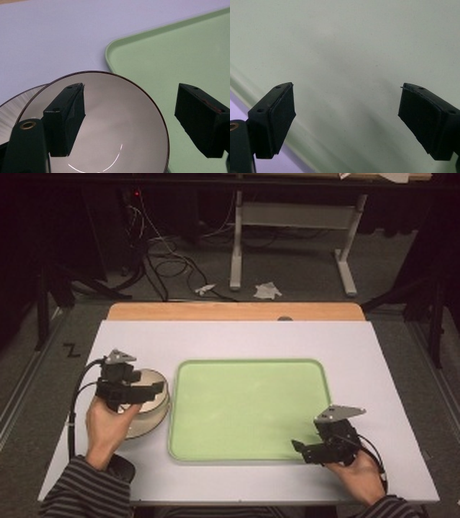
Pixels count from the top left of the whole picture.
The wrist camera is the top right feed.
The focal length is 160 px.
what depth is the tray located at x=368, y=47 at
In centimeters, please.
around 15.6 cm
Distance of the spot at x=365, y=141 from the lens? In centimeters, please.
around 12.9 cm
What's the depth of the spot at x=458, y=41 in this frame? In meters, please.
around 0.160 m
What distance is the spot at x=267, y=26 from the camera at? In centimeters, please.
around 16.1 cm
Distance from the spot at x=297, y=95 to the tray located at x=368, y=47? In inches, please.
around 3.3 in
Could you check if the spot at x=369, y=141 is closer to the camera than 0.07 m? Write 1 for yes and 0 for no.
0
